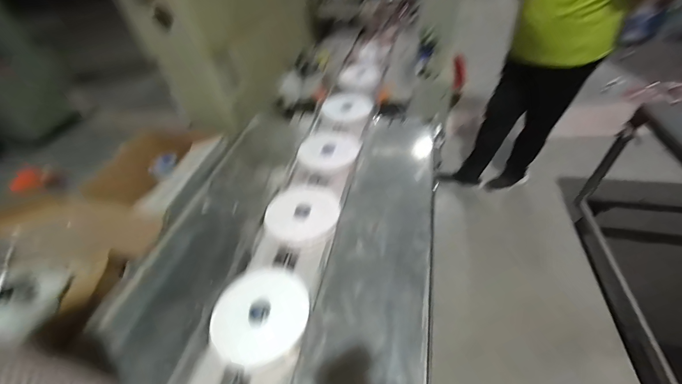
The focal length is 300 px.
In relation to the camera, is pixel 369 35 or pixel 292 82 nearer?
pixel 292 82

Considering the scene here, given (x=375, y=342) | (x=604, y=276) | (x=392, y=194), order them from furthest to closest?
1. (x=604, y=276)
2. (x=392, y=194)
3. (x=375, y=342)

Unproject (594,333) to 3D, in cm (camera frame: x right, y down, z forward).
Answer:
(103.1, 57.6, 121.0)

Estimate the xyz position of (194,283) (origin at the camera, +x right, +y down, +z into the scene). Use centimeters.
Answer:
(-29.6, 18.5, 60.1)

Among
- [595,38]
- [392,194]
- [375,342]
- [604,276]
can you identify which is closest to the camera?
[375,342]

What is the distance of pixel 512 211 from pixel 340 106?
4.096ft

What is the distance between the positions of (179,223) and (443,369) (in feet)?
4.37

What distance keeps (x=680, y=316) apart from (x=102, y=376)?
163.3 centimetres

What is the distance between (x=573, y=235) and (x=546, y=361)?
2.072ft

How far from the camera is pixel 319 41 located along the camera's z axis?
5.175 ft

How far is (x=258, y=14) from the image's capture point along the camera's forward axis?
1.42m

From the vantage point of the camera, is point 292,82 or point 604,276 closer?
point 292,82

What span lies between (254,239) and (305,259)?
0.13 metres

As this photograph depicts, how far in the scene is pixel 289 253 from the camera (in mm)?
659

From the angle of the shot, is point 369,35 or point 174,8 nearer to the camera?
point 174,8

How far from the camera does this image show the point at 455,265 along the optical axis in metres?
1.54

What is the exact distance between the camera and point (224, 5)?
4.372 feet

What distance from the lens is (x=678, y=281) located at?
3.357ft

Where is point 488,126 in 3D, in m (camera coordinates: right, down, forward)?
(0.795, -0.352, 1.605)

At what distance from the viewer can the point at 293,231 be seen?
0.69m

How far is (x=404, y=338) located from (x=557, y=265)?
1.31m

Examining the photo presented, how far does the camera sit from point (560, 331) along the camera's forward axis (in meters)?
1.26

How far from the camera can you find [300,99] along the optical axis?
3.775 ft
